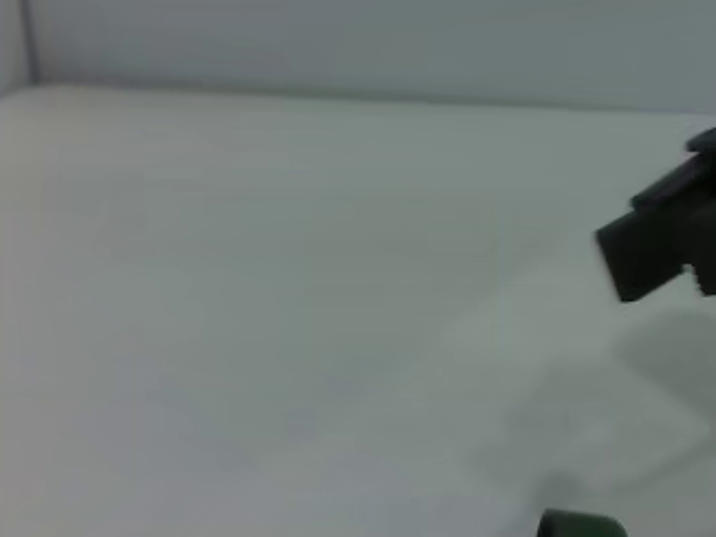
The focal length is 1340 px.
The distance between the lens and the point at (x=699, y=428) is 16.7 inches.
From the viewpoint, the point at (x=399, y=95) is farther than the point at (x=199, y=236) by approximately 6.0 inches.
In this image, the depth of the point at (x=481, y=535) is roughly 14.9 inches.
The point at (x=481, y=535) and the point at (x=399, y=95) are 15.1 inches apart.
For the point at (x=5, y=190) versus the point at (x=322, y=27), the deeper object is the point at (x=322, y=27).
